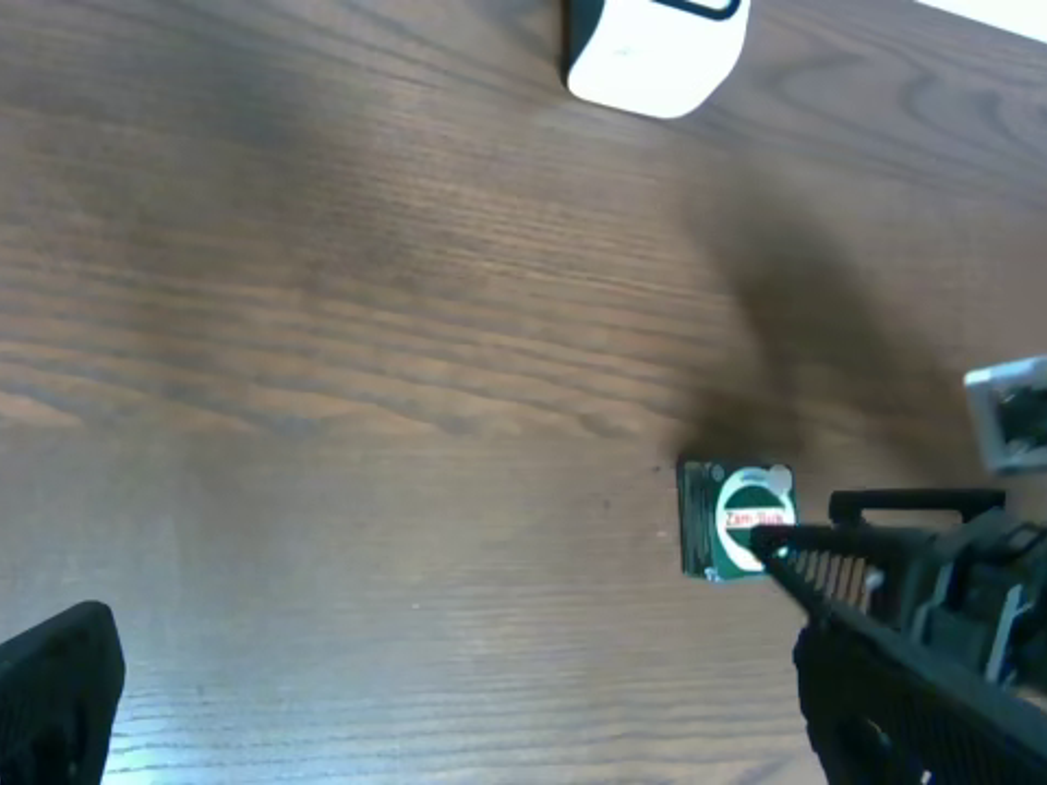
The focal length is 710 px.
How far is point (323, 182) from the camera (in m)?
0.356
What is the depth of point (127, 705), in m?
0.290
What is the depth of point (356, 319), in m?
0.351
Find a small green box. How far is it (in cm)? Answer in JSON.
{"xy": [736, 498], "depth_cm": 38.1}
